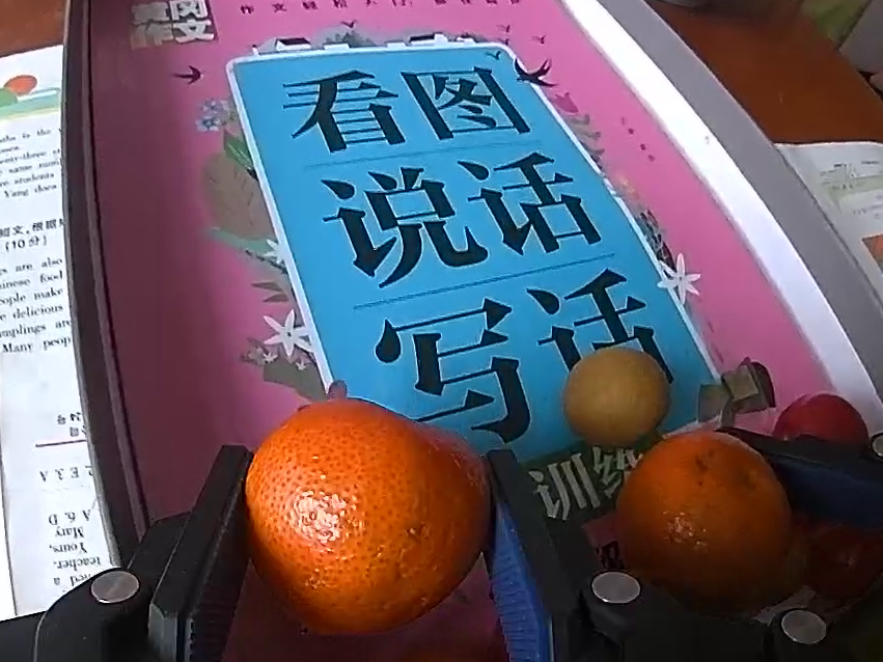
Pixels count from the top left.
**Question:** The tray at (342, 140) to the mandarin at (365, 505), how far? (in cm)
**Answer:** 13.4

**Question:** I need the width of the mandarin at (365, 505). (in cm)
**Answer:** 3.9

**Question:** Estimate the distance between the camera and the tray at (342, 140). (in cm)
**Answer:** 19.9

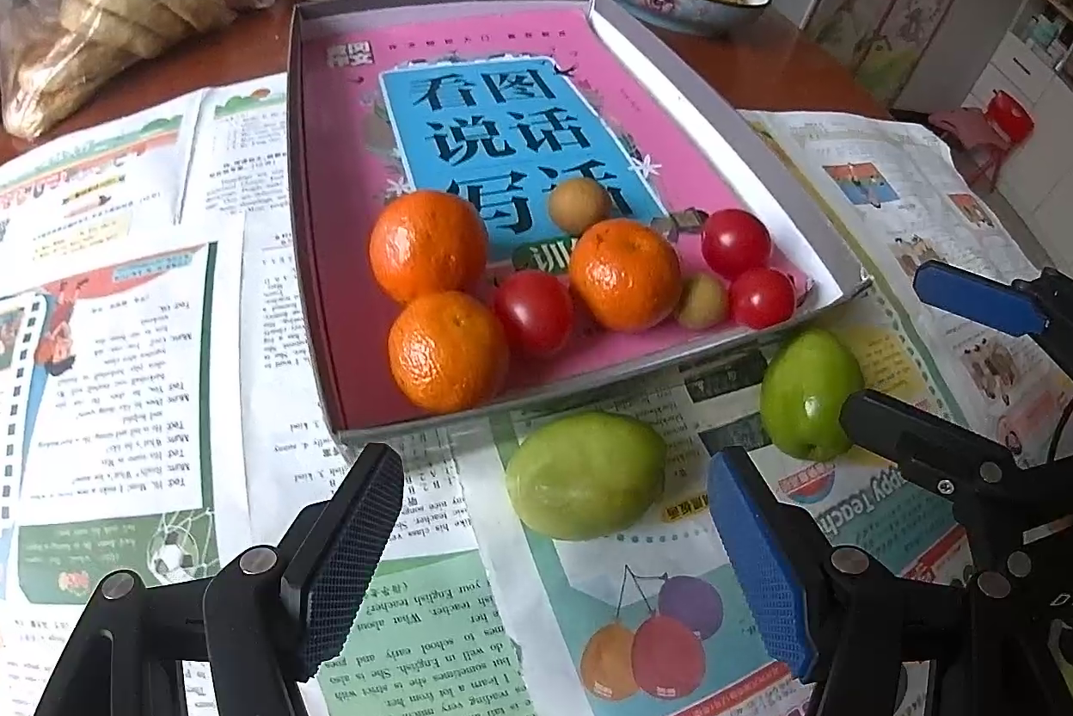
**Question:** The green fruit at (587, 472) to the mandarin at (625, 271), how far? (in cm)
**Answer:** 7.2

**Question:** I need the width of the green fruit at (587, 472). (in cm)
**Answer:** 4.8

**Question:** Estimate the distance between the camera and the green fruit at (587, 472). (in cm)
**Answer:** 14.5

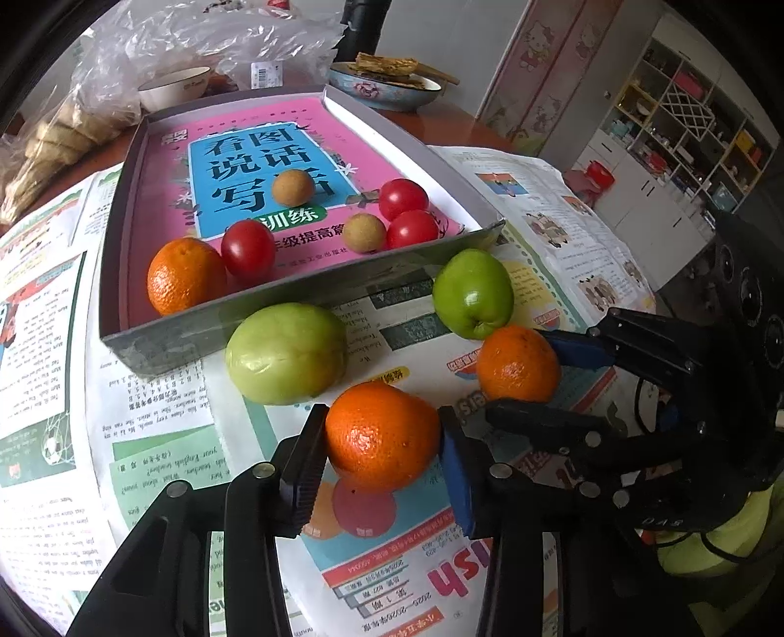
**Question:** The mandarin at (518, 366) to the box at (151, 211), how far? (in cm)
**Answer:** 24.4

**Question:** I need the width of the orange at (382, 432). (in cm)
**Answer:** 3.9

**Question:** Estimate the distance between the camera and the orange at (382, 432). (in cm)
**Answer:** 9.3

